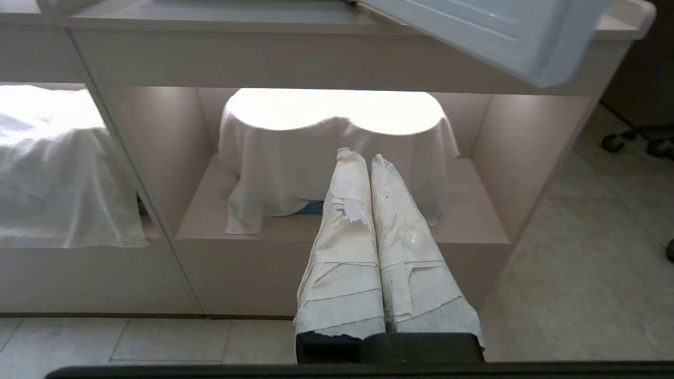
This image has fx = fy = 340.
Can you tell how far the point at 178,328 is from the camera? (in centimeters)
around 107.0 centimeters
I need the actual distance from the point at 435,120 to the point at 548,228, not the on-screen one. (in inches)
around 37.9 inches
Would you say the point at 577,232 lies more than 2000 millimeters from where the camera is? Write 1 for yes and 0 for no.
0
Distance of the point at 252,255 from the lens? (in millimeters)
around 871 millimeters
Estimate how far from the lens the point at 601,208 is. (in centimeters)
around 149.5 centimeters
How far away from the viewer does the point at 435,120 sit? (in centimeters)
around 77.2 centimeters
